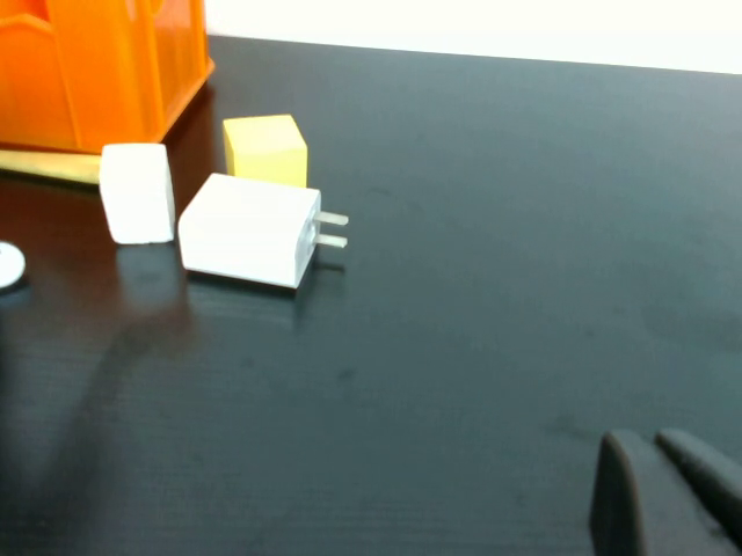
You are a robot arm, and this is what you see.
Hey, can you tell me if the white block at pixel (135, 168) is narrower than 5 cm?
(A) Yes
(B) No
A
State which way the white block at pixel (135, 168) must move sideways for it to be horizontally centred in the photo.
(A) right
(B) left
A
